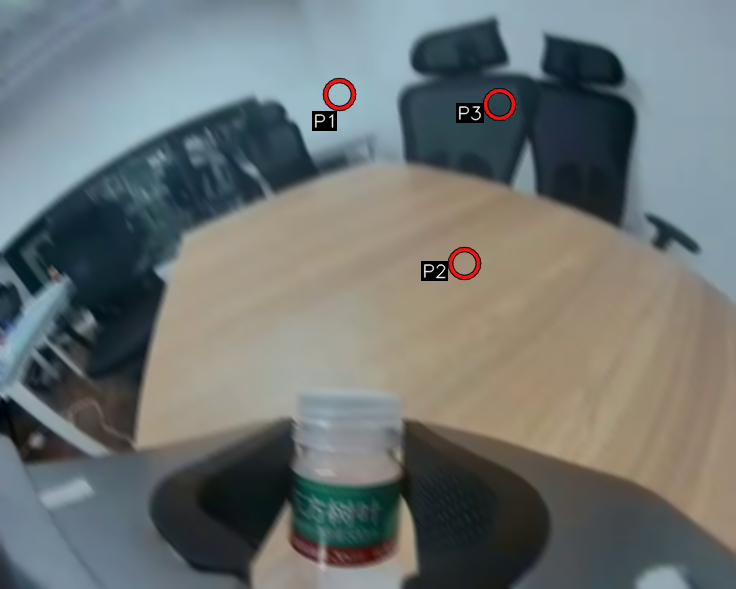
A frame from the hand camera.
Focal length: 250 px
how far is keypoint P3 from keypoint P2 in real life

58.0 centimetres

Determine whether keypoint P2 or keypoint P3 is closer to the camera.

keypoint P2

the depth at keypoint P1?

179.8 centimetres

